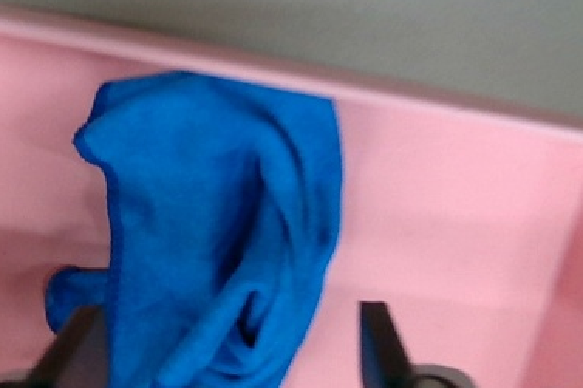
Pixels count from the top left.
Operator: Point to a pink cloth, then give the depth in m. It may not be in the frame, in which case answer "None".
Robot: None
Operator: Find the cloth and give the pixel. It may not be in the frame, in which case answer "None".
Robot: <229, 362>
